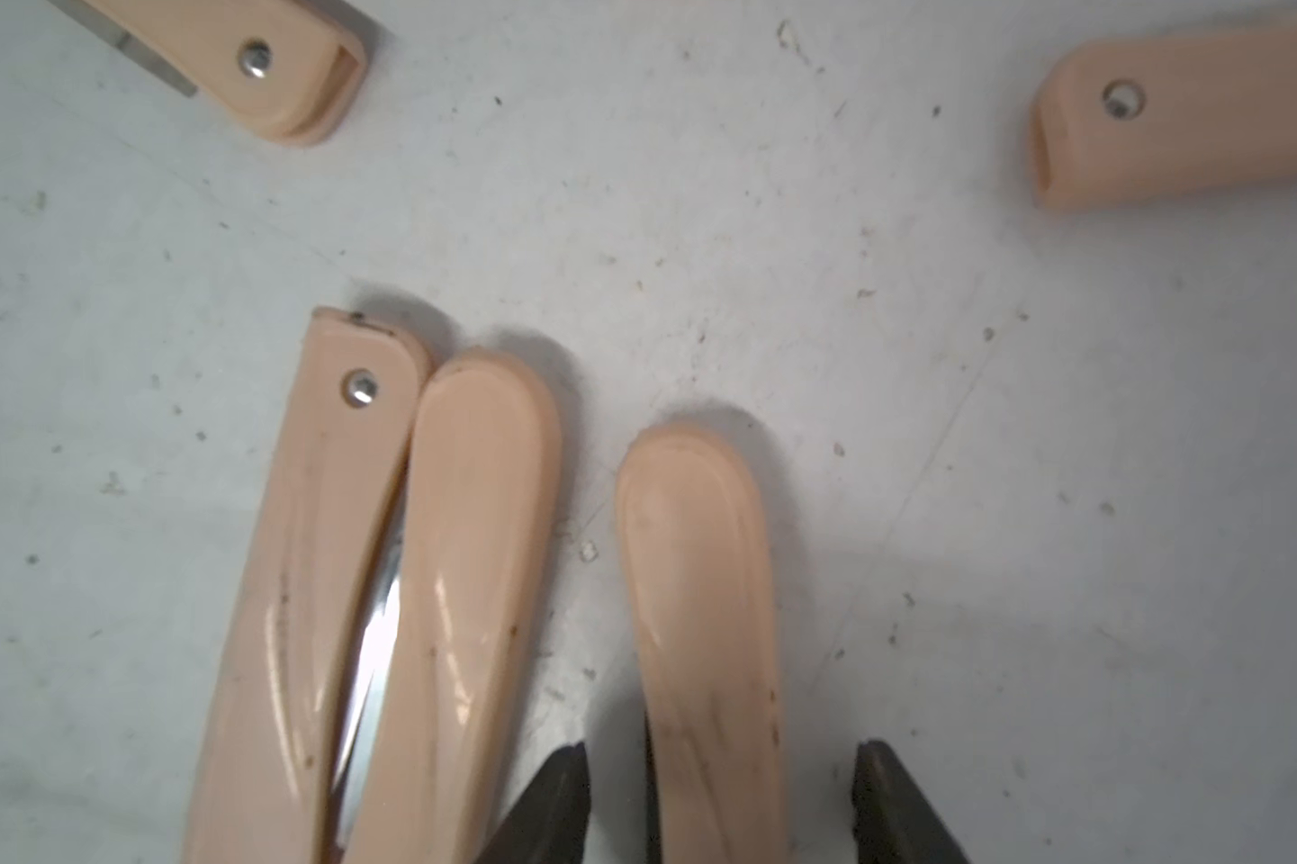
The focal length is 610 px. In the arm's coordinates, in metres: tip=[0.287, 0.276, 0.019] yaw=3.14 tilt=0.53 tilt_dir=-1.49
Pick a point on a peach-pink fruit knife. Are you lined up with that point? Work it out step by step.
Peach-pink fruit knife: pixel (702, 601)
Spot straight below the gripper: (725, 776)
Offset right in the image ~ -0.003 m
Offset up in the image ~ 0.027 m
Image right, in the arm's axes = (cos(yaw), sin(yaw)) = (cos(3.14), sin(3.14)) = (-1.000, 0.002)
Image up, in the arm's axes = (-sin(yaw), cos(yaw)) = (-0.002, -1.000)
Move = offset right * image right + offset up * image up = -0.003 * (-1.000, 0.002) + 0.027 * (-0.002, -1.000) = (0.003, -0.027) m
Goal = tip + move = (0.287, 0.276) + (0.003, -0.027) = (0.290, 0.249) m
Length of the move = sqrt(0.003**2 + (-0.027)**2) = 0.027 m
Lined up (within 0.02 m)? 0.027 >= 0.02, so no
